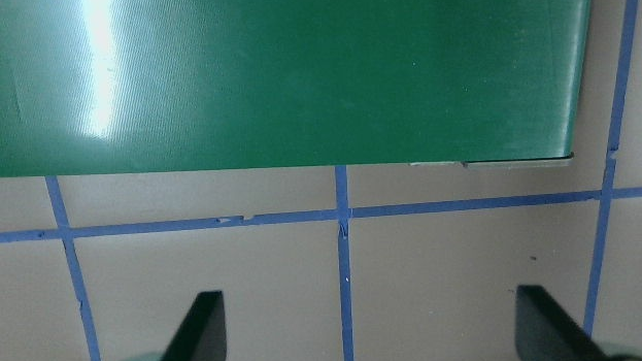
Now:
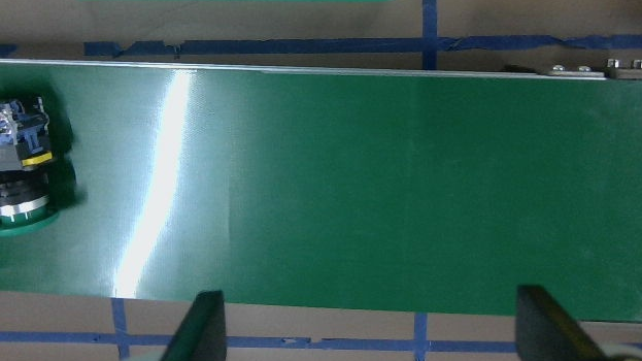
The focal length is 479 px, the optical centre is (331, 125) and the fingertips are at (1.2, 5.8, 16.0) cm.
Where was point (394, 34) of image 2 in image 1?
out of view
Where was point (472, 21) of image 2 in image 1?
out of view
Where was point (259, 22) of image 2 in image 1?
out of view
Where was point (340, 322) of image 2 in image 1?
[268, 197]
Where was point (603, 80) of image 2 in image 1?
out of view
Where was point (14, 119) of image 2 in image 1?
out of view
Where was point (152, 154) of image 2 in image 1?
[85, 34]
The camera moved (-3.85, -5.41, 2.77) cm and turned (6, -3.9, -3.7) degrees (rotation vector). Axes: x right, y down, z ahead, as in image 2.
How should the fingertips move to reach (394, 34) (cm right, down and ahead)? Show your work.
Match in image 1: out of view, so can't triangulate
Estimated depth ≈ 33.5 cm
Right of the camera = (x − centre x) × depth / focal length = (394 − 331) × 33.5 / 479 = 4.4 cm
Down from the camera = (y − centre y) × depth / focal length = (34 − 125) × 33.5 / 479 = -6.4 cm
From the fingertips = (right, down, depth) − fingertips = (4.4, -6.4, 33.5) − (1.2, 5.8, 16.0) = (3.2, -12.2, 17.5) cm
Between the fingers? no
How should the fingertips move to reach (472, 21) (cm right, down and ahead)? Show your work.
Match in image 1: out of view, so can't triangulate
Estimated depth ≈ 33.0 cm
Right of the camera = (x − centre x) × depth / focal length = (472 − 331) × 33.0 / 479 = 9.7 cm
Down from the camera = (y − centre y) × depth / focal length = (21 − 125) × 33.0 / 479 = -7.2 cm
From the fingertips = (right, down, depth) − fingertips = (9.7, -7.2, 33.0) − (1.2, 5.8, 16.0) = (8.5, -13.0, 17.0) cm
Between the fingers? no
